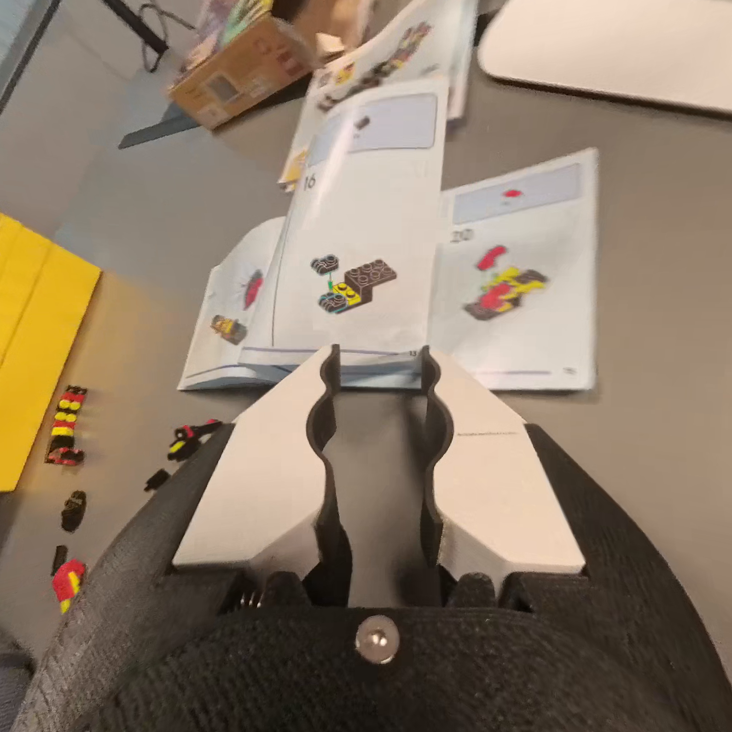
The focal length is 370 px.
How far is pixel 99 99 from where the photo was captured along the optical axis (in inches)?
94.19

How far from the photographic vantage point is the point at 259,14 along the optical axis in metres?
0.28

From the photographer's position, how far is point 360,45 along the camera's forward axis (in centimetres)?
28.6

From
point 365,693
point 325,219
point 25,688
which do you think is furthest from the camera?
point 25,688

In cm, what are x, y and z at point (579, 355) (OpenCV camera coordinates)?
(7.4, -0.4, 12.5)

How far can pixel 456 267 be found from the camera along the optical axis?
16.7 centimetres

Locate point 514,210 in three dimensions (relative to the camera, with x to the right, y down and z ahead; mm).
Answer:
(65, -67, 161)

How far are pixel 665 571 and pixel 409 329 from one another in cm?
12.3

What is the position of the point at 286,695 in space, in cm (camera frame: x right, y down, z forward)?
(-0.9, 4.0, 4.4)

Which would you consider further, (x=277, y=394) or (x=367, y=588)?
(x=367, y=588)

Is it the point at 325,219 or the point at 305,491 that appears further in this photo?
the point at 325,219

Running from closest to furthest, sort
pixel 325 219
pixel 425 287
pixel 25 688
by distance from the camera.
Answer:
pixel 425 287, pixel 325 219, pixel 25 688

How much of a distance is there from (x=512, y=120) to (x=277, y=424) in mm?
184

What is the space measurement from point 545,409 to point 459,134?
0.15 metres

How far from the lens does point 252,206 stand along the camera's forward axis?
303 mm

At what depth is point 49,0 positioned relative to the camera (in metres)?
2.21

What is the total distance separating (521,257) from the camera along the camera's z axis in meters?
0.15

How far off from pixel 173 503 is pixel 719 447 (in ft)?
0.46

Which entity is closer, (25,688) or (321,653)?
(321,653)

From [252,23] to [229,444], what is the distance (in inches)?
13.17

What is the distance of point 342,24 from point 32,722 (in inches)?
15.75

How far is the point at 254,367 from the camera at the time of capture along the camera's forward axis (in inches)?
7.44

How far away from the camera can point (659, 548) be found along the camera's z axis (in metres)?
0.10
